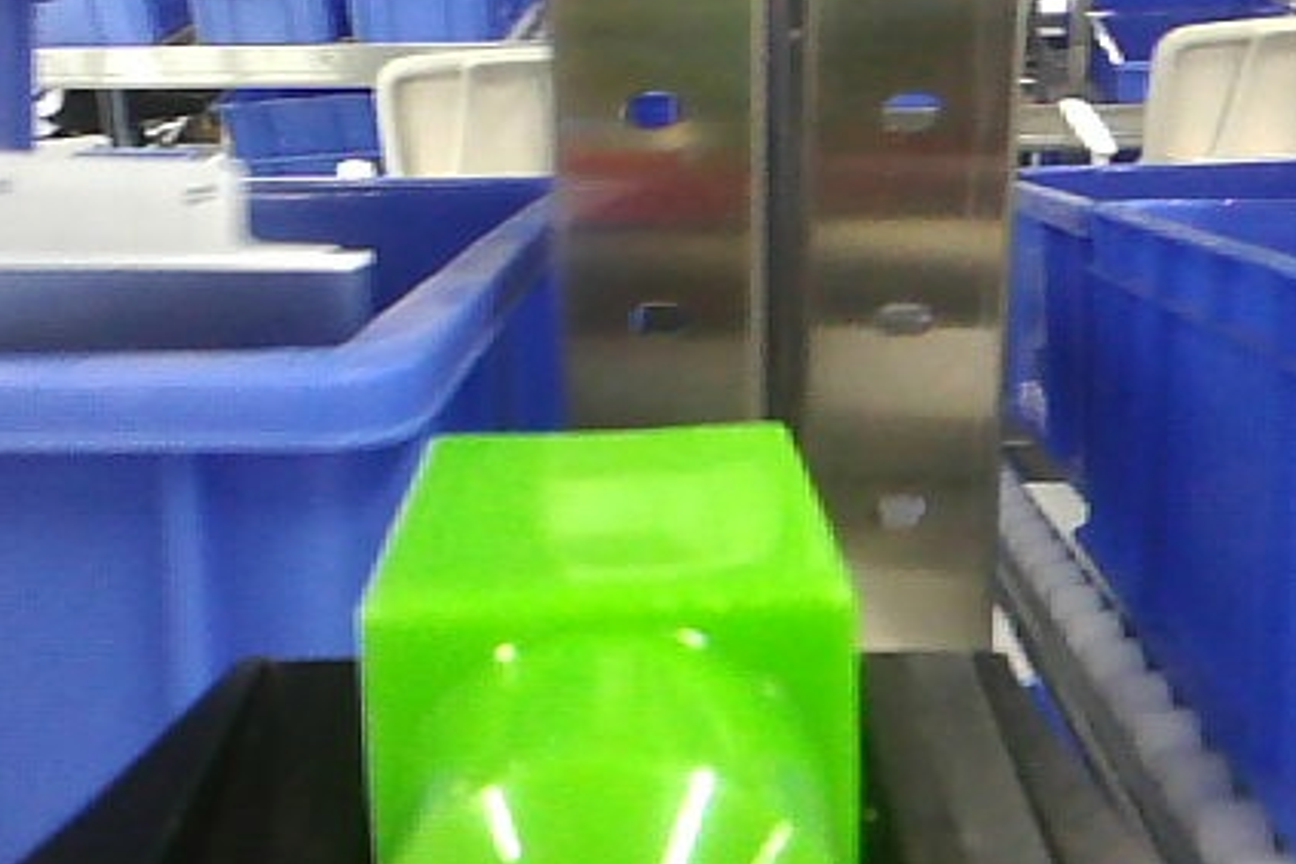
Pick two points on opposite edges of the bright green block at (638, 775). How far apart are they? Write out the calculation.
Actual size ≈ 3.0 cm
Endpoints: (366, 775), (859, 775)
Size in pixels = 859 − 366 = 493 px
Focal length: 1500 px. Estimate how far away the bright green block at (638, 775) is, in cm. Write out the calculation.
Depth = focal length × actual size ÷ size in pixels = 1500 × 3.0 ÷ 493 = 9.1 cm
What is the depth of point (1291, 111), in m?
2.534
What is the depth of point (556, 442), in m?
0.117
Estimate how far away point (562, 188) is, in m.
0.330
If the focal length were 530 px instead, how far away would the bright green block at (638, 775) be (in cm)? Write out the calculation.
Depth = focal length × actual size ÷ size in pixels = 530 × 3.0 ÷ 493 = 3.2 cm
